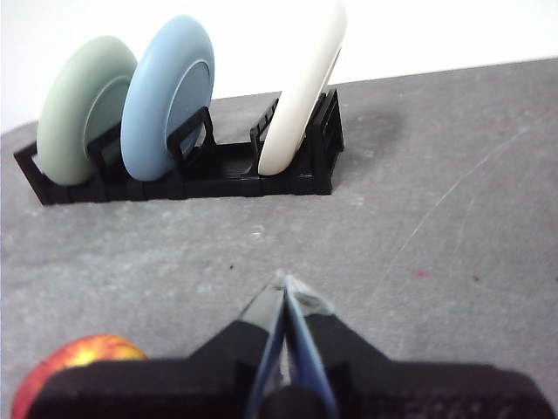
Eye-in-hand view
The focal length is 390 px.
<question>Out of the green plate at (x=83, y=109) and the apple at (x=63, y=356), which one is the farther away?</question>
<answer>The farther one is the green plate.</answer>
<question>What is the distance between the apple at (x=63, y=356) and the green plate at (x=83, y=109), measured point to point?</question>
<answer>Just about 305 mm.</answer>
